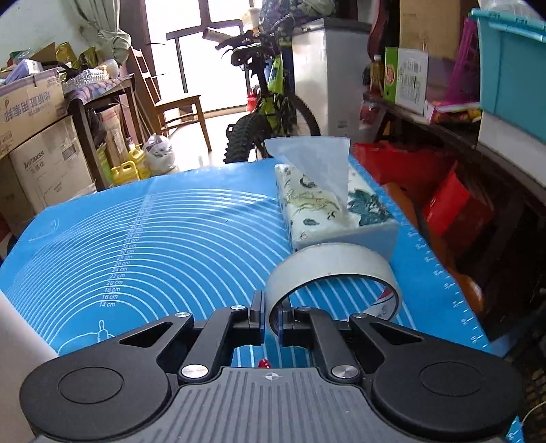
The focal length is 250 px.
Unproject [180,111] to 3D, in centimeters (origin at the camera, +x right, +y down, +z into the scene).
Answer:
(-95.8, -134.6, 231.2)

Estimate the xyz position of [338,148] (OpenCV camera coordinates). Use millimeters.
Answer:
(46, -63, 163)

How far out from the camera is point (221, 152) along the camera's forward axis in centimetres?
172.4

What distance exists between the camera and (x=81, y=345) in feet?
0.563

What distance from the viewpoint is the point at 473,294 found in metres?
0.445

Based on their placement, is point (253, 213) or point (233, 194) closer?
point (253, 213)

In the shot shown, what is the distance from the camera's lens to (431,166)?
0.707 meters

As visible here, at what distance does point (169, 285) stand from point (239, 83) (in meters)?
2.967

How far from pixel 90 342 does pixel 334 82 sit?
50.50 inches

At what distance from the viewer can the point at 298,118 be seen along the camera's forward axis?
1.275 meters

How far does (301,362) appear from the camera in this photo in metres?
0.161

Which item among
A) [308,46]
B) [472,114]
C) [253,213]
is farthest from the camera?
[308,46]

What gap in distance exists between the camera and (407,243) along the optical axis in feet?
0.778

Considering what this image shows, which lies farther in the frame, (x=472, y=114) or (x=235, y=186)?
(x=472, y=114)

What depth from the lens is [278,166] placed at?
0.275 metres

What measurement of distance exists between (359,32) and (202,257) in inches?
48.82

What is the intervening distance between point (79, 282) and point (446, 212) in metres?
0.789

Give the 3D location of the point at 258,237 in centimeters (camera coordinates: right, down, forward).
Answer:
(-1.3, -0.3, 26.6)

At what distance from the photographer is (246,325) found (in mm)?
95

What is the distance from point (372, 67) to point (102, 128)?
1.315 meters

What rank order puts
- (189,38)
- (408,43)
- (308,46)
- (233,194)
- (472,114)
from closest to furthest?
(233,194)
(472,114)
(408,43)
(308,46)
(189,38)

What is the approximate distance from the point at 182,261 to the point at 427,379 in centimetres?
23.8

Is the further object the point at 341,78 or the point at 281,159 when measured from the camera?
the point at 341,78
